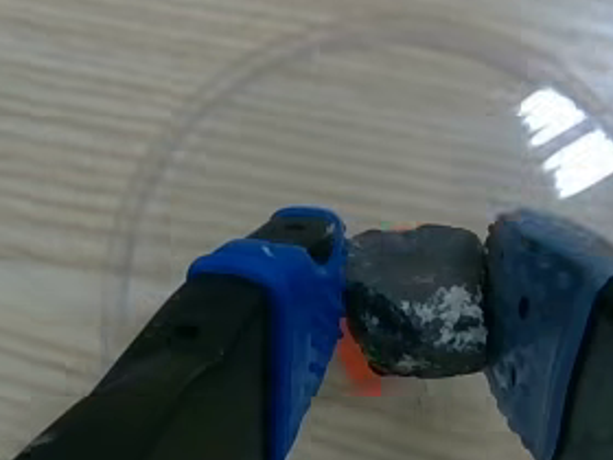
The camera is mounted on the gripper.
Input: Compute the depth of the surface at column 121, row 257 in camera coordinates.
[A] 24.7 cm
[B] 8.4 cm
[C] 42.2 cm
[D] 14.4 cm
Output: D
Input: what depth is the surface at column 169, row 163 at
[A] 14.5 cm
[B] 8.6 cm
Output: A
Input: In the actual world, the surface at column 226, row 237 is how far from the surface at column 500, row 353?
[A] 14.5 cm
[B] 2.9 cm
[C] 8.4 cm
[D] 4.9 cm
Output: D
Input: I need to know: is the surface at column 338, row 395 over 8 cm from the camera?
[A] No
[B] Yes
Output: B
